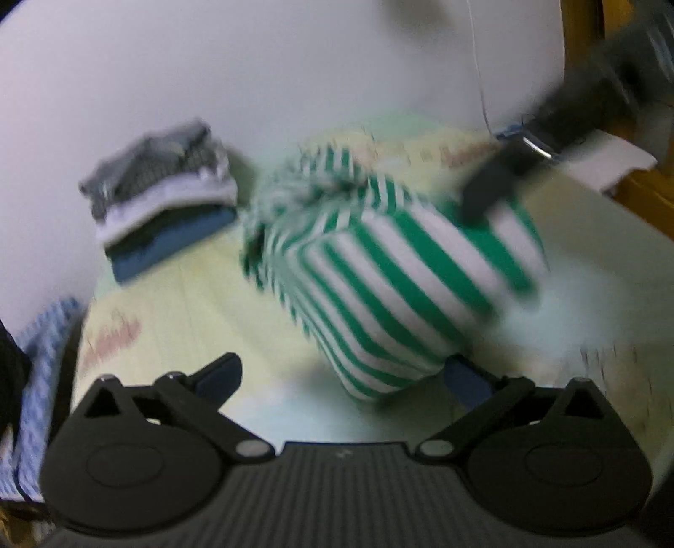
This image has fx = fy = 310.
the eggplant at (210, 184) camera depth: No eggplant visible.
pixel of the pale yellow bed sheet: (190, 312)
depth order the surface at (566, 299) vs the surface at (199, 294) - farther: The surface at (199, 294).
